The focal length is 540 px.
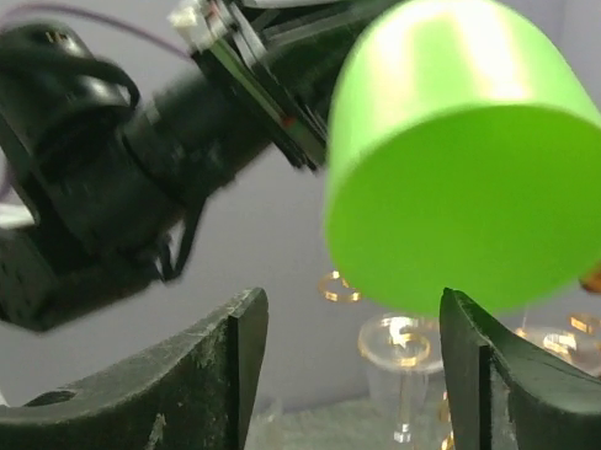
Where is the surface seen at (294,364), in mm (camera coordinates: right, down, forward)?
(-7, 219, 841)

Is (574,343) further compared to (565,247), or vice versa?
(574,343)

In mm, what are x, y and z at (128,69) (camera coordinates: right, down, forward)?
(-209, -193, 698)

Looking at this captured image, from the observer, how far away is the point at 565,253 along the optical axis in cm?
14.6

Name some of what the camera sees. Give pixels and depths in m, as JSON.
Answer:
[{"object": "green bowl", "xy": [475, 159], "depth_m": 0.126}]

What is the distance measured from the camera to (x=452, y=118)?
12.0cm

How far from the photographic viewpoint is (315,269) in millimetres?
814

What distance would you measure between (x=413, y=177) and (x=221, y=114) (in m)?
0.146

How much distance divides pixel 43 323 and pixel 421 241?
24.5 cm

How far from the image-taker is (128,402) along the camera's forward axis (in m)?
0.077

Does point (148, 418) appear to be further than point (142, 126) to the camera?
No

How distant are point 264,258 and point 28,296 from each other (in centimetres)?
49.4

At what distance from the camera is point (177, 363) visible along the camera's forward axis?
0.095m

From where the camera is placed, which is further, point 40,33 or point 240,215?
point 240,215

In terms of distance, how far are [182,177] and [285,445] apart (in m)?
0.606

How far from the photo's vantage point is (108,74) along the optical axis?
0.297m

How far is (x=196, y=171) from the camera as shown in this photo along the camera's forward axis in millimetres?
265

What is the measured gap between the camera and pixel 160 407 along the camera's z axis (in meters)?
0.084
